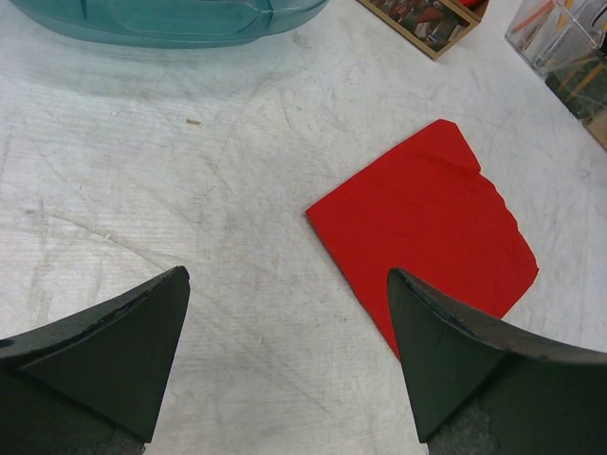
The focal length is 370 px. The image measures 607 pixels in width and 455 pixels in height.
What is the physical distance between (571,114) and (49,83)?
57.3 cm

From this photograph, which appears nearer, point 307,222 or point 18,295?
point 18,295

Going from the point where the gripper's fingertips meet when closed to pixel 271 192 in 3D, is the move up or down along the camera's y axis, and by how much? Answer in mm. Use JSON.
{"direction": "up", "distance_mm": 48}

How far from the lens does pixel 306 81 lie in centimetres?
32.8

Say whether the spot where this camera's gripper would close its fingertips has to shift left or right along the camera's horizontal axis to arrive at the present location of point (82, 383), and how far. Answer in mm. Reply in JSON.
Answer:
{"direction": "left", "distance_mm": 41}

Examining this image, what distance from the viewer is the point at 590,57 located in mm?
418

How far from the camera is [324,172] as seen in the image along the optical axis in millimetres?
319

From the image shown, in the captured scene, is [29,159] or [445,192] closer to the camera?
[29,159]

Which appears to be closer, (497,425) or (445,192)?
(497,425)

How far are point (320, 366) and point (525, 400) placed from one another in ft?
0.80

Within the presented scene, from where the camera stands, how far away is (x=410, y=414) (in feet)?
1.02

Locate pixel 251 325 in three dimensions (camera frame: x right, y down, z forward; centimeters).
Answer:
(-3.6, 6.8, 27.2)

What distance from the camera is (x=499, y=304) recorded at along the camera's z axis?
1.203 feet

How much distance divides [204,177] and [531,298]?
35.5cm

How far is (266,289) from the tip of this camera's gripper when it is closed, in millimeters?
136

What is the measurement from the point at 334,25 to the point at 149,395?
0.35m

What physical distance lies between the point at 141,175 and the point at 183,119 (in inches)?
2.11

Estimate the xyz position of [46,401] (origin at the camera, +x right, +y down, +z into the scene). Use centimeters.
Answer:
(-4.6, 3.1, 6.7)

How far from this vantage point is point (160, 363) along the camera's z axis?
119 mm

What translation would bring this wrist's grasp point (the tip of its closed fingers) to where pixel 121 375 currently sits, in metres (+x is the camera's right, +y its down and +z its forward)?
(-0.041, 0.020, -0.055)

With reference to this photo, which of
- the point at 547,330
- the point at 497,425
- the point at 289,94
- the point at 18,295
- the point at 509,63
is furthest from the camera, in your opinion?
the point at 509,63

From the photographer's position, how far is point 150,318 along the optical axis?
11.1 centimetres

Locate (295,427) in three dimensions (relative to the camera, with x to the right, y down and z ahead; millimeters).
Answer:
(-4, 143, 272)

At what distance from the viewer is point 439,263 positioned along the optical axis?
34.7 cm

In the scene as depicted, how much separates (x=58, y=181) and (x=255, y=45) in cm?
18.8

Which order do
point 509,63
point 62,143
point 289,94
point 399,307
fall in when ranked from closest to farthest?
point 399,307 → point 62,143 → point 289,94 → point 509,63

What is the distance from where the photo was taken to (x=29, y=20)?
248mm
